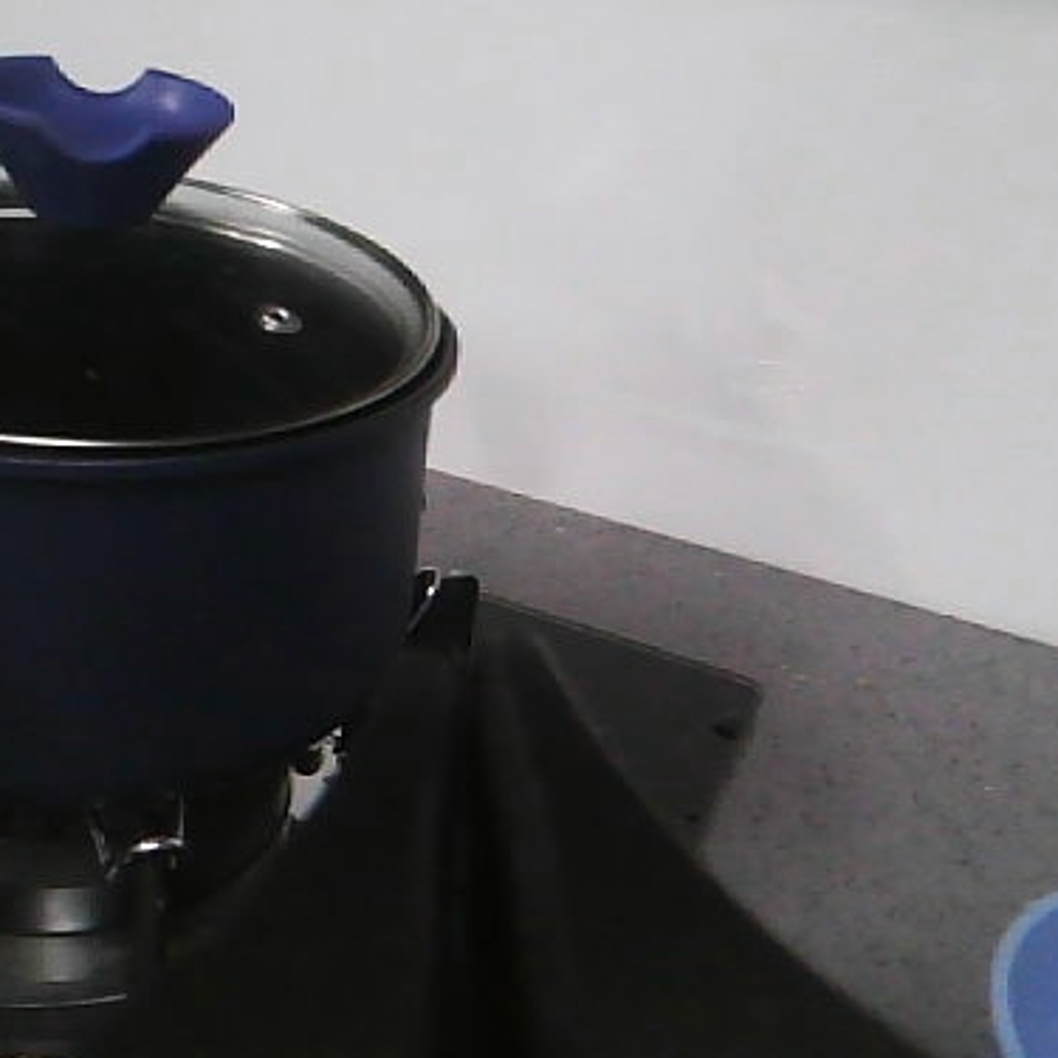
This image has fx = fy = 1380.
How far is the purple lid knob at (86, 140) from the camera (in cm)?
31.0
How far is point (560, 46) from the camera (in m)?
0.532
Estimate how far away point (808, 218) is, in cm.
51.2
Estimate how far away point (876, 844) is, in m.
0.410
